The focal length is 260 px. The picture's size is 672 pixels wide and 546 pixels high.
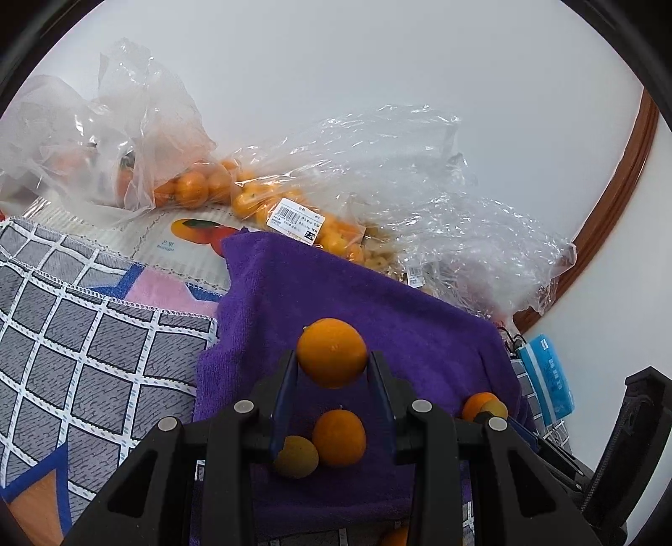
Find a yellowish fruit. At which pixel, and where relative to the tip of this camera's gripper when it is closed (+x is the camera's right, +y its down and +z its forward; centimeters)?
(295,457), offset (-1.8, 4.8, -2.1)

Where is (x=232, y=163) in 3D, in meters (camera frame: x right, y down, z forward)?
(-0.119, -0.154, 0.266)

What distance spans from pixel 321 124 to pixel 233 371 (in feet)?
0.818

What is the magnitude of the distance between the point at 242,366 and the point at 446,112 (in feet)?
0.936

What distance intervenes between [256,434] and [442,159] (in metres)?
0.313

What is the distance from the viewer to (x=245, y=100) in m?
0.248

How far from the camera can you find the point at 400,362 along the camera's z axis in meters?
0.226

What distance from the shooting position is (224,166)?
264mm

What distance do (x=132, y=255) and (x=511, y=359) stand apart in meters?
0.520

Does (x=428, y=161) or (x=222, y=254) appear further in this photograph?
(x=428, y=161)

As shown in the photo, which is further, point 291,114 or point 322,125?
point 291,114

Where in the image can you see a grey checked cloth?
(84, 336)

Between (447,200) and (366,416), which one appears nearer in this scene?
(366,416)

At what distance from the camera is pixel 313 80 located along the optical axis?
0.789 ft

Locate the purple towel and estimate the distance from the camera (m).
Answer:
(378, 303), 0.256 m

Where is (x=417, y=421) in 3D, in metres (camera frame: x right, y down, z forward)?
(0.026, 0.039, 0.069)

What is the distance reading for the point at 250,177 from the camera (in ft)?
0.865

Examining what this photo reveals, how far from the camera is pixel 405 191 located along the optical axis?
294 millimetres

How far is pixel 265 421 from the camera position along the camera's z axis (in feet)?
0.231

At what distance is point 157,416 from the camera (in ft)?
0.335
